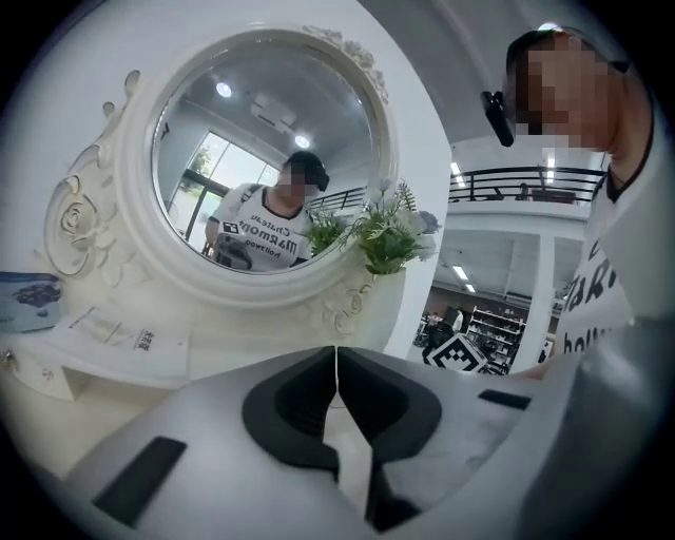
What's the camera's distance to the spot at pixel (292, 134)?
[1] 25.3 centimeters
[2] 16.4 centimeters
[3] 39.2 centimeters
Answer: 1
Which object lies further away from the lens, the spot at pixel (363, 257) or the spot at pixel (377, 383)?
[1] the spot at pixel (377, 383)
[2] the spot at pixel (363, 257)
Answer: 2
Answer this for the image: the spot at pixel (331, 283) closer to the camera than the spot at pixel (245, 322)?
[1] No
[2] Yes
Answer: 1
How far away does the spot at pixel (197, 188) sit from the point where this was shot?
[1] 33.5 centimeters
[2] 62.1 centimeters
[3] 18.1 centimeters
Answer: 3
The spot at pixel (222, 137) is how far from the camera?
[1] 18.2 centimeters
[2] 38.4 centimeters
Answer: 1
